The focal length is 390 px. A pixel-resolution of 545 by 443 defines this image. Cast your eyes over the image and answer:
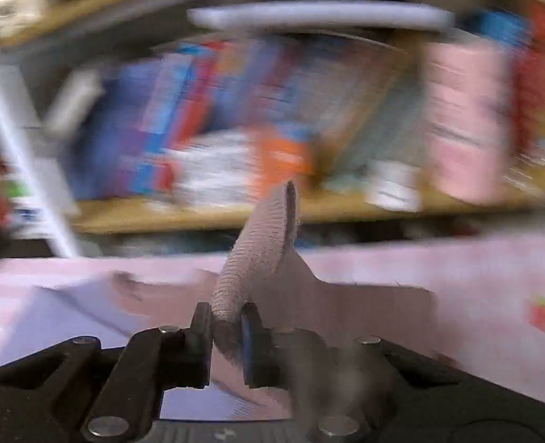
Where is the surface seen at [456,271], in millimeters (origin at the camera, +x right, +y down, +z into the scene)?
(187, 49, 363)

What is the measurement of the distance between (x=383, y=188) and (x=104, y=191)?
40.7cm

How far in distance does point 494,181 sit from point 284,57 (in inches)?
10.54

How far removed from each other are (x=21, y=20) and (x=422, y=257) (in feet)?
1.754

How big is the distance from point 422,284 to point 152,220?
13.28 inches

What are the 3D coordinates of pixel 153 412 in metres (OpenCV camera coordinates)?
(-0.020, 0.033, 0.060)

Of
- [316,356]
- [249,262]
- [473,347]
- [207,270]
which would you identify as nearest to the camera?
[316,356]

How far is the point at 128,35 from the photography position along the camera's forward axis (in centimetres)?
49.5

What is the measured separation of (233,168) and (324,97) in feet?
0.434

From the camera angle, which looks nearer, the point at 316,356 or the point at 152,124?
the point at 316,356

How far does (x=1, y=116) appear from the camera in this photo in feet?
1.348

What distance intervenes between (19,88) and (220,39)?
28.8 centimetres

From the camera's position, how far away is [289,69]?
42.0 cm

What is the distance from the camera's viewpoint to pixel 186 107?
0.467 metres

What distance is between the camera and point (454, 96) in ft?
1.091

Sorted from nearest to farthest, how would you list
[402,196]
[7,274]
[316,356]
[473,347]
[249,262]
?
[316,356] < [249,262] < [473,347] < [402,196] < [7,274]

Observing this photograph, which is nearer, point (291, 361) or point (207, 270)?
point (291, 361)

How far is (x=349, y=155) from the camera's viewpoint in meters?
0.459

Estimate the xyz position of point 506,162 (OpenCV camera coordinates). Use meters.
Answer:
(0.263, -0.064, 0.376)

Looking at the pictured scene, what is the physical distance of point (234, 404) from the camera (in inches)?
11.12

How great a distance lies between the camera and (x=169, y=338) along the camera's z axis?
0.091m

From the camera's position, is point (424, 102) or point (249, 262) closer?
point (249, 262)

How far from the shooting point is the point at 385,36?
377 millimetres
